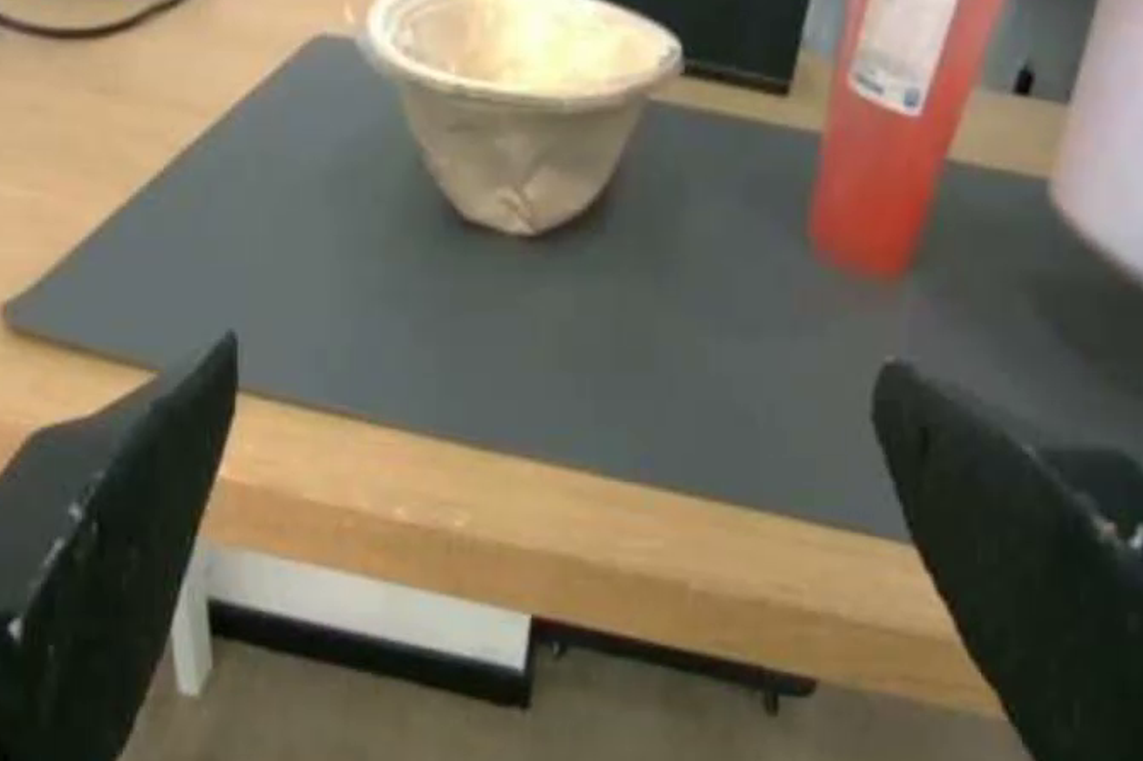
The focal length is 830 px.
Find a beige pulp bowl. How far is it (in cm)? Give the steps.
Position in the image: (539, 116)
Endpoints: (376, 3), (619, 157)
Size in the image = sqrt((619 - 376)**2 + (157 - 3)**2) = 288 px
Actual size ~ 12.9 cm
Depth = focal length * actual size / size in the image = 830 * 12.9 / 288 = 37.2 cm
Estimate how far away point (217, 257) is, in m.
0.357
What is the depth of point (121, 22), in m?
0.588
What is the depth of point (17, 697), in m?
0.077
